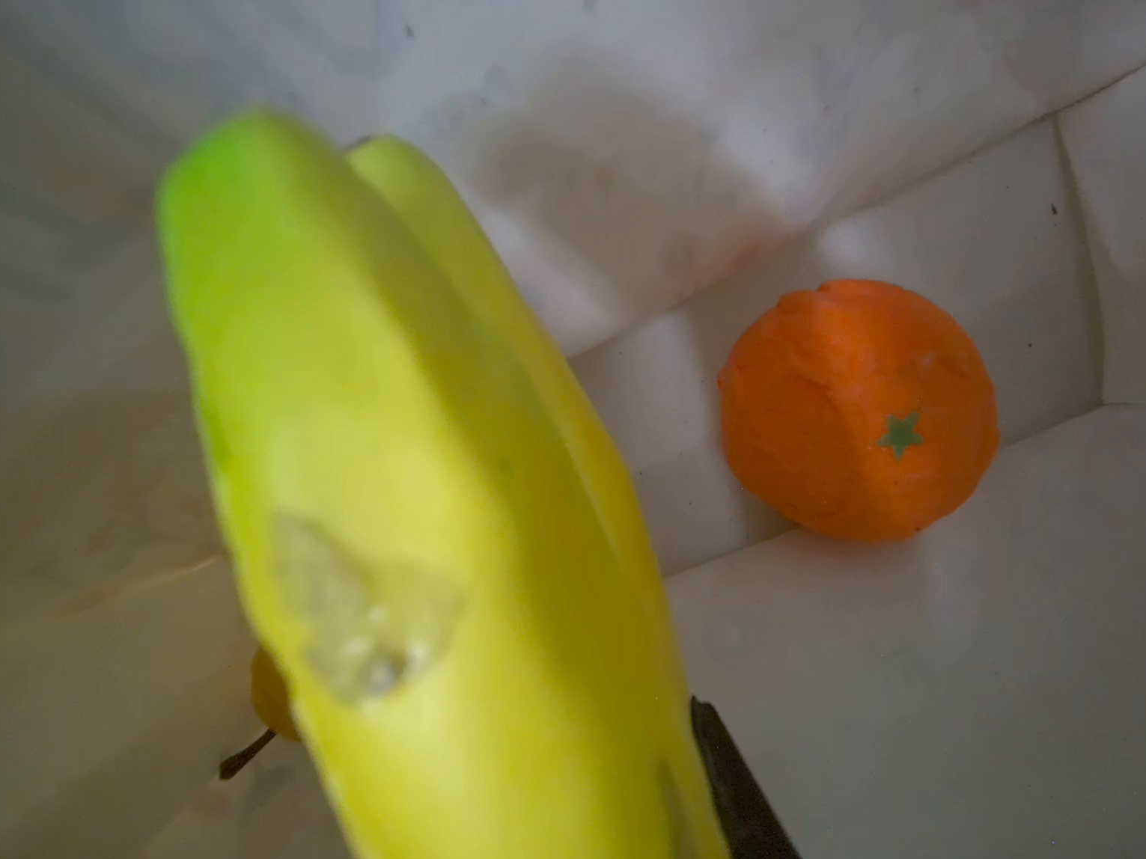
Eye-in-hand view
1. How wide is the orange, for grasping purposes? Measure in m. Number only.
0.073
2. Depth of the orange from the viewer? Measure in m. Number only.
0.127
